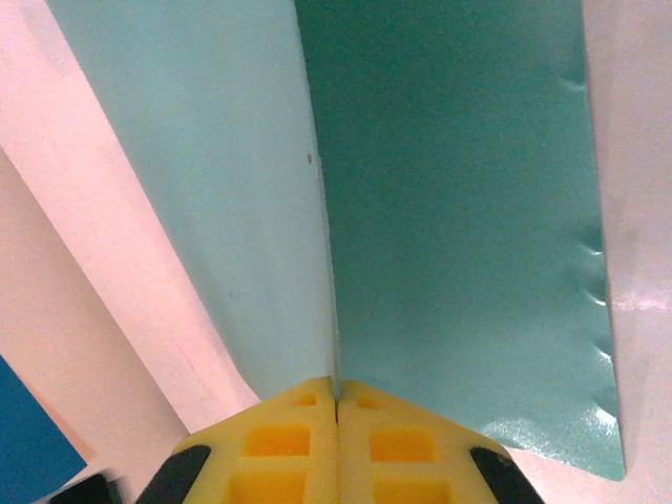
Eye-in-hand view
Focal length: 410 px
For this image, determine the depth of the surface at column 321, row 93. The distance from the camera to the surface at column 321, row 93 is 15.1 centimeters.
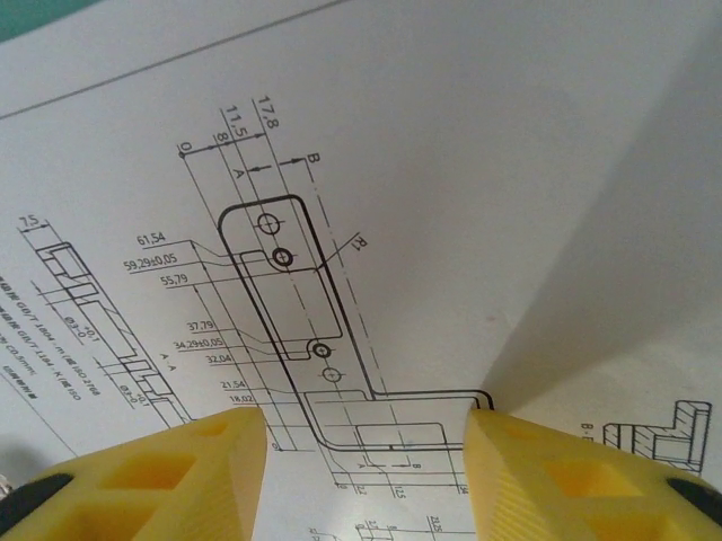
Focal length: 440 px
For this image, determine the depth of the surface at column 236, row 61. The distance from the camera to the surface at column 236, row 61 is 6.4 centimeters.
